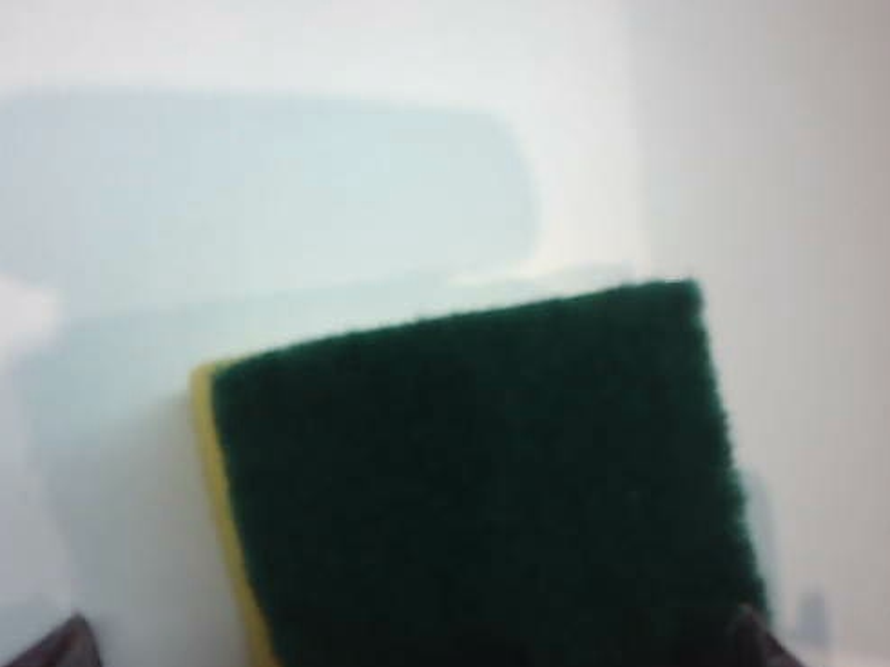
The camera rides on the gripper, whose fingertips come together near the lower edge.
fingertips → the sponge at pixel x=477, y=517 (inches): 0.6
